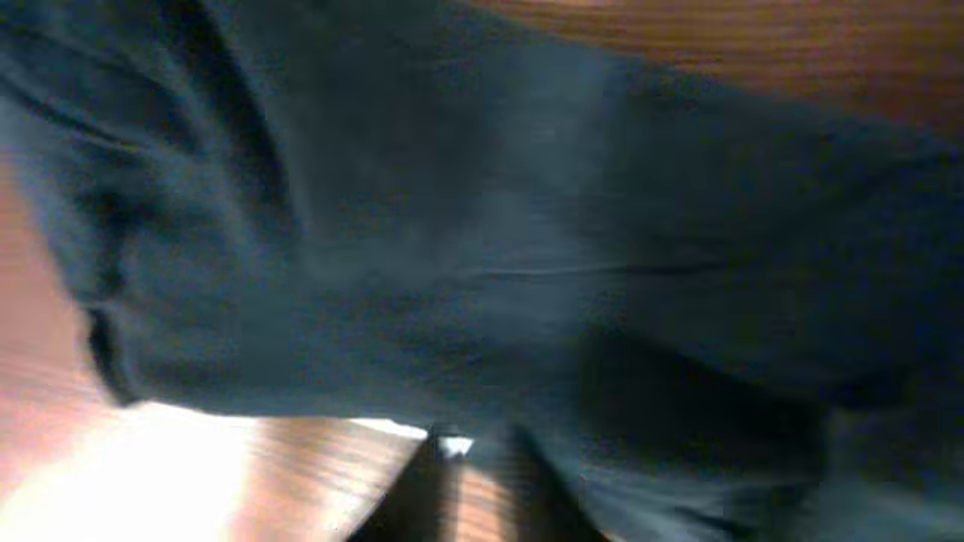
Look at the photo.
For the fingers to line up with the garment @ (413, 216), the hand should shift 24 mm to the left.
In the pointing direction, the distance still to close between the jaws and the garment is 98 mm.
